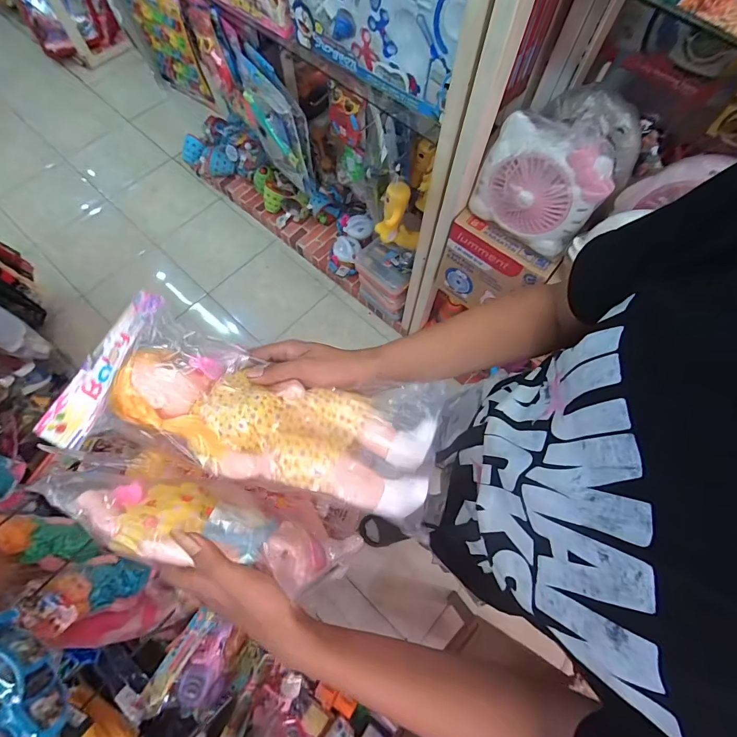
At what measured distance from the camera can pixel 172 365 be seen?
1.287 ft

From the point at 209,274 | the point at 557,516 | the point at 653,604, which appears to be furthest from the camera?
the point at 209,274

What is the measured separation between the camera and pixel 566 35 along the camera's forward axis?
29.97 inches

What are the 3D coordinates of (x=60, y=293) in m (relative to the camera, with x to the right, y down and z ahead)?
(-1.296, -0.316, 1.640)

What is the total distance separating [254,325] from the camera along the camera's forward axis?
1718mm

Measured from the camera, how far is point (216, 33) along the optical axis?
3.942 ft

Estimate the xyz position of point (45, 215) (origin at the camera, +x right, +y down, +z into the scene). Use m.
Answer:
(-1.617, -0.765, 1.951)

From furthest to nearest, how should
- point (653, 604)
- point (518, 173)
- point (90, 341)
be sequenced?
1. point (90, 341)
2. point (518, 173)
3. point (653, 604)

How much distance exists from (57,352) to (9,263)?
0.349 meters

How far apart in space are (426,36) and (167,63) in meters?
1.187

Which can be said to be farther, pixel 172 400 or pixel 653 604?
pixel 172 400

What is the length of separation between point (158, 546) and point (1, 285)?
1.459m

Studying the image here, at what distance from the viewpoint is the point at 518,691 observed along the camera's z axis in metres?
0.361

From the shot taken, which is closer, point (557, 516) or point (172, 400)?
point (557, 516)

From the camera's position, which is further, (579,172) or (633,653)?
(579,172)

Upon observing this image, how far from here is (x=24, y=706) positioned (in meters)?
0.419

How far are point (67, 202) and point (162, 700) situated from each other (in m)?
2.186

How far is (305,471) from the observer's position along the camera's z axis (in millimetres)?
350

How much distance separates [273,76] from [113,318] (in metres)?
1.173

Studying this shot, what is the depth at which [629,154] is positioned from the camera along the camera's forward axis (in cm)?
78.4

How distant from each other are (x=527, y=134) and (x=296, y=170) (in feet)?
2.907

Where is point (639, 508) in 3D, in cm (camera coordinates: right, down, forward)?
(18.3, 9.5, 26.4)

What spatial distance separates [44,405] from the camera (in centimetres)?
137.3
